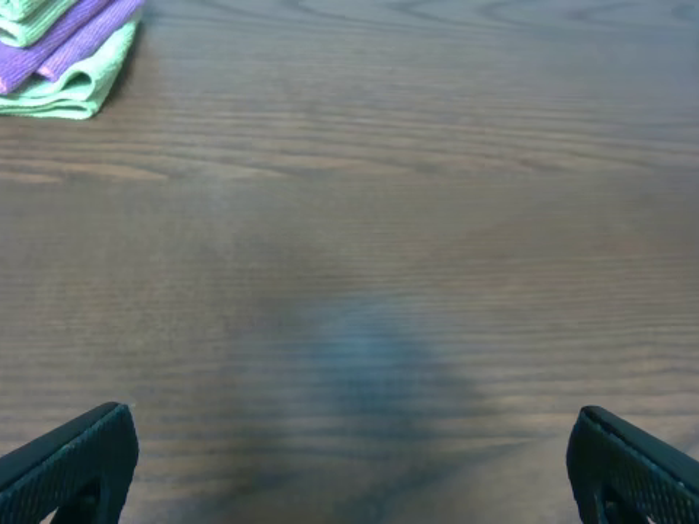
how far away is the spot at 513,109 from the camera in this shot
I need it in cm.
38.1 cm
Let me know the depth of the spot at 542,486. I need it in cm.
20.3 cm
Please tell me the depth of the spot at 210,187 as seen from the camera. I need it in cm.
29.4 cm
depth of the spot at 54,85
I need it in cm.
30.8 cm
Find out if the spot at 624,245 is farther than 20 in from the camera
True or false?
false
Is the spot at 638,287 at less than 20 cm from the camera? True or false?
false
